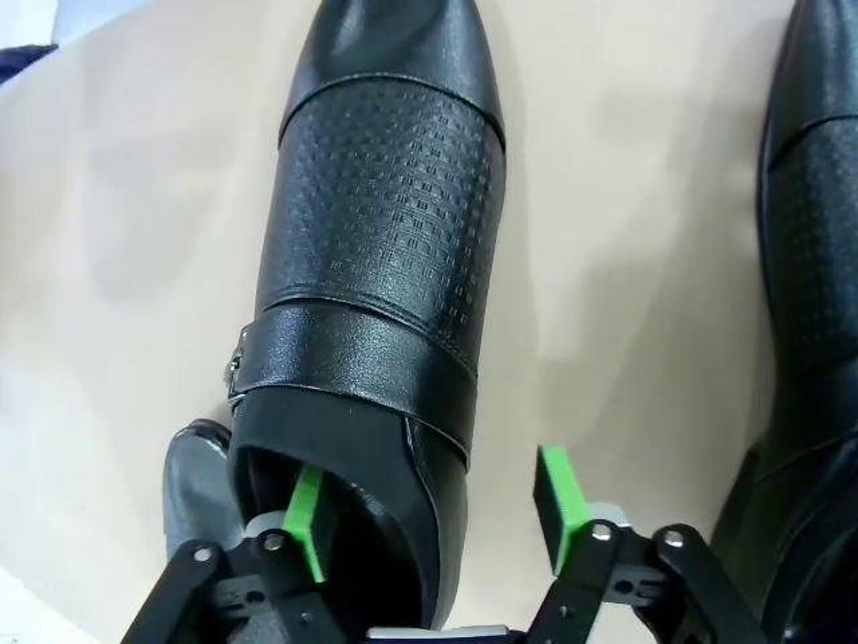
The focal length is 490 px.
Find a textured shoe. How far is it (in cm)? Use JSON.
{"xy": [358, 352], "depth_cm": 10.9}
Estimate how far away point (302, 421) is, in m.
0.104
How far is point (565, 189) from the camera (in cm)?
16.9
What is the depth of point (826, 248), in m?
0.111
